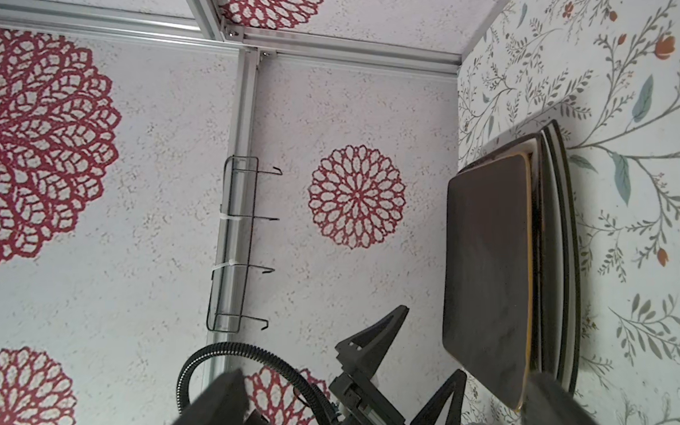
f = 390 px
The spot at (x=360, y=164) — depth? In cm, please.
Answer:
67.5 cm
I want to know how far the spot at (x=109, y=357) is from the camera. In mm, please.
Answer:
620 mm
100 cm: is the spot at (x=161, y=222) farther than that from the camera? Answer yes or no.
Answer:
no
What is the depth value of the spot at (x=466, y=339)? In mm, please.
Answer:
417 mm
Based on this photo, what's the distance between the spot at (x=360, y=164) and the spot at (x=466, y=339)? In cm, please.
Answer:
34.7 cm
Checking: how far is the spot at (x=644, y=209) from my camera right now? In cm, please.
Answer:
24.4 cm
